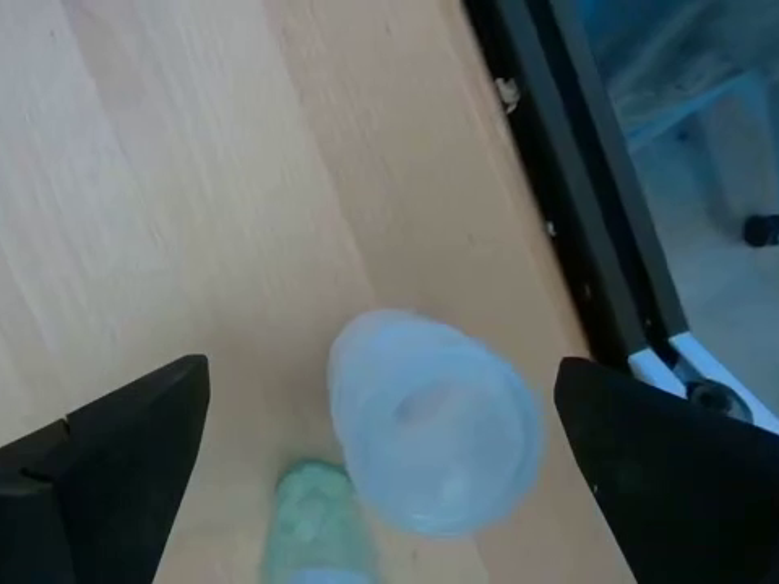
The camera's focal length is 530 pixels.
Where along the depth axis is the bottle at (432, 403), counting from the camera? Spell it out. -> three inches
